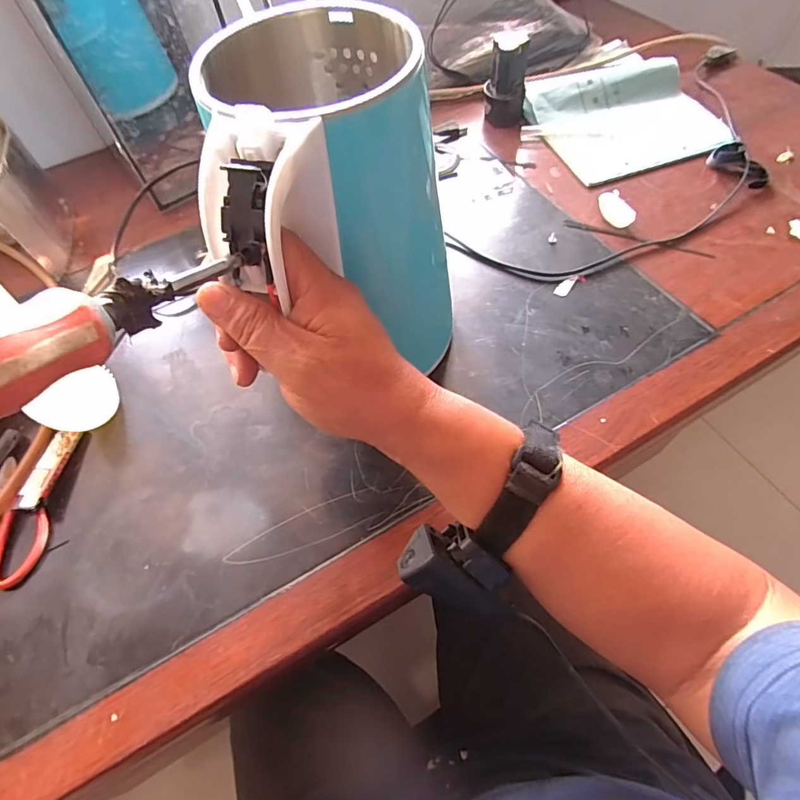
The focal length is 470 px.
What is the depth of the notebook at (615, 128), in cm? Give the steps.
Endpoints: (527, 84), (731, 141)
Actual size ≈ 25.0 cm
Size in the image = √((731 - 527)² + (141 - 84)²) = 212 px
Depth = focal length × actual size / size in the image = 470 × 25.0 / 212 = 55.4 cm
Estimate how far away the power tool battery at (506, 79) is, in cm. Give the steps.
Endpoints: (510, 30), (501, 128)
Actual size ≈ 11.6 cm
Size in the image = √((510 - 501)² + (128 - 30)²) = 98 px
Depth = focal length × actual size / size in the image = 470 × 11.6 / 98 = 55.6 cm
